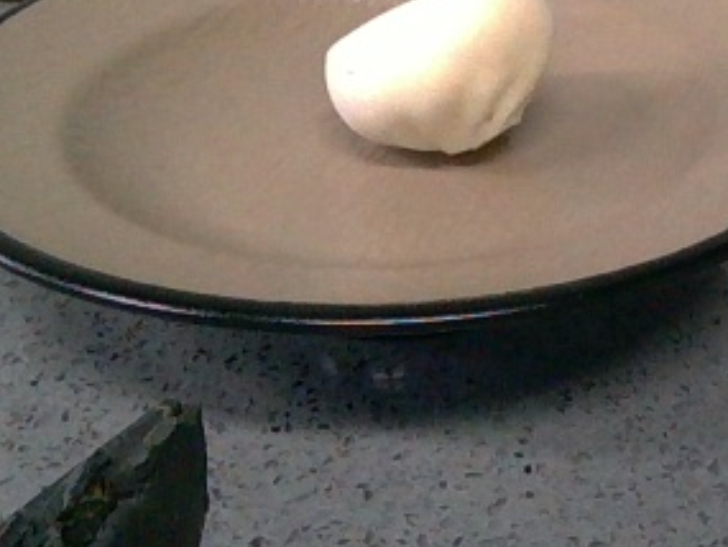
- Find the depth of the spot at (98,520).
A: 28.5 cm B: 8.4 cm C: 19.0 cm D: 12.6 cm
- B
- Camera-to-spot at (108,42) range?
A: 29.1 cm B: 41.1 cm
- A
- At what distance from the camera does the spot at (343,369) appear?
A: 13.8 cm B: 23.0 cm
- B
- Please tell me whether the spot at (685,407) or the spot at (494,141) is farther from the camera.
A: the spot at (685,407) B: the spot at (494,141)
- B
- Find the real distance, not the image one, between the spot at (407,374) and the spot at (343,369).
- 1.4 cm
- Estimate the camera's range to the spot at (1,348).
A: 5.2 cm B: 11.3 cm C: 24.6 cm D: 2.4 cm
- C
